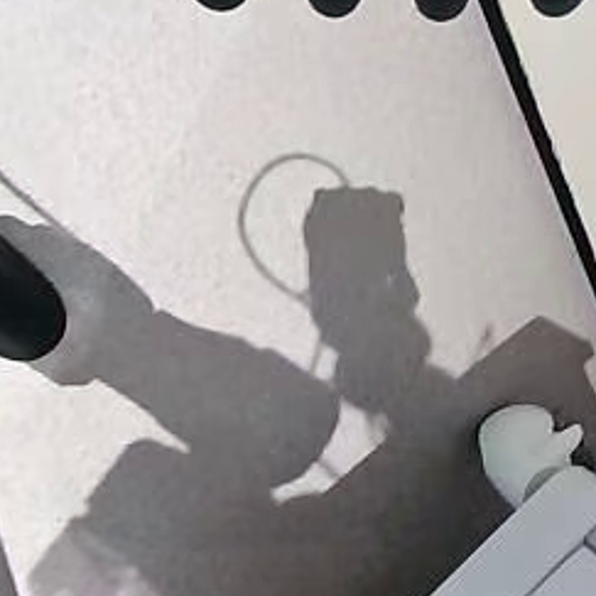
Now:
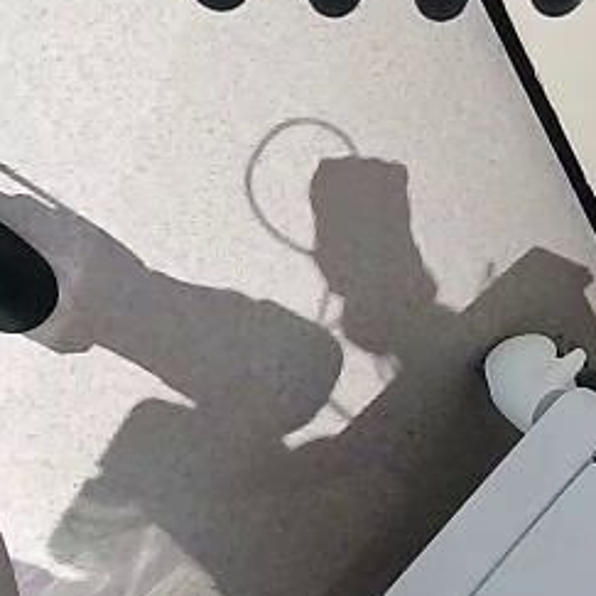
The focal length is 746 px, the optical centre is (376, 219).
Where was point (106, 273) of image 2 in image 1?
[114, 309]
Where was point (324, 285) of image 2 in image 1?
[317, 335]
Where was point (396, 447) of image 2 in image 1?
[383, 509]
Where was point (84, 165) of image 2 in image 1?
[106, 201]
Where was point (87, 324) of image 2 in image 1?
[90, 359]
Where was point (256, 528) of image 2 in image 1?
[235, 580]
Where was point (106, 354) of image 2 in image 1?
[105, 390]
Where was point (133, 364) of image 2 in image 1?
[130, 402]
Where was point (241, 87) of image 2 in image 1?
[266, 137]
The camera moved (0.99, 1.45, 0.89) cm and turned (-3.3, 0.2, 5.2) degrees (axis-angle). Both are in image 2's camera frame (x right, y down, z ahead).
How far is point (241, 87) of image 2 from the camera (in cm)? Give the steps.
In image 1: (266, 137)
Lens distortion: small
Corrected for the turn = (266, 137) rotated by (3.3, -0.2, -5.2) degrees = (253, 104)
Disparity in y = 104 − 87 = 17 px
Pixels from centre = 104 − 219 = -115 px
Depth = (focal length × move down − pixels from centre × move ahead) ÷ disparity = (746 × 1.45 − (-115) × 0.89) ÷ 17 = (1081.7 − (-102.35)) ÷ 17 = 1184.05 ÷ 17 = 69.6 cm
